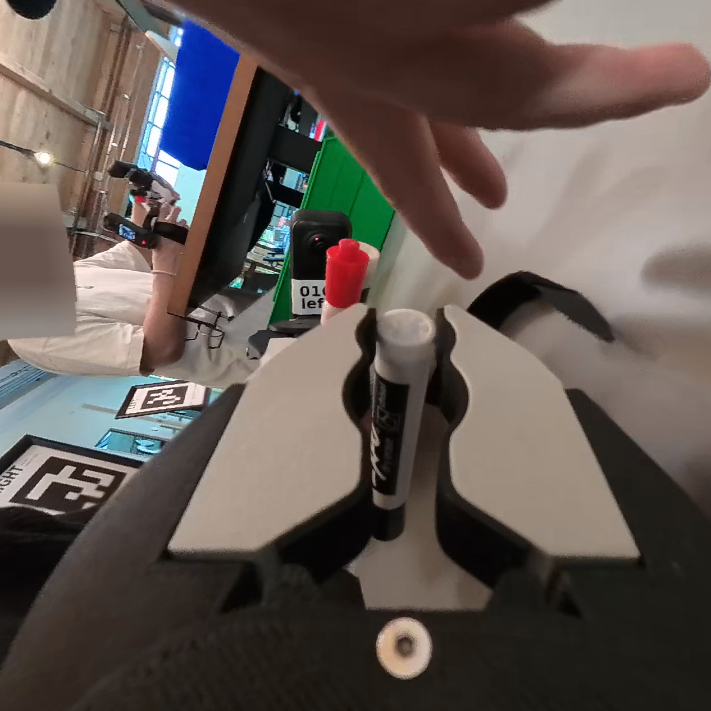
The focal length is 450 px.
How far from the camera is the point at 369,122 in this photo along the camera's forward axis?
0.120 meters

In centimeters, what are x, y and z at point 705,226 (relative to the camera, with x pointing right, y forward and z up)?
(10.5, 12.1, 3.8)

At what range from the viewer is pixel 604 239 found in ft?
0.538

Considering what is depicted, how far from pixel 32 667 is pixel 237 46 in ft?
0.385

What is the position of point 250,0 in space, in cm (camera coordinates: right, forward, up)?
(-1.9, 8.3, 6.6)

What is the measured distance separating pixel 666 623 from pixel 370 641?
0.037 metres

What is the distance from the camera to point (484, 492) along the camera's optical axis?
2.84 inches

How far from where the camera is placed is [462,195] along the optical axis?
1.071 ft

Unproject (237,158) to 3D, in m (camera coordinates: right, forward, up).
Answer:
(-0.211, 0.855, 0.368)

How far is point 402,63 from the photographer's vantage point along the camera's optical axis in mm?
95

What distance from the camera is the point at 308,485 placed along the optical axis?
0.249ft

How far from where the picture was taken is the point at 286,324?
0.330 meters

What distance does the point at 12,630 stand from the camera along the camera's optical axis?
0.310 m

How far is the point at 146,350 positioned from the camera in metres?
1.193
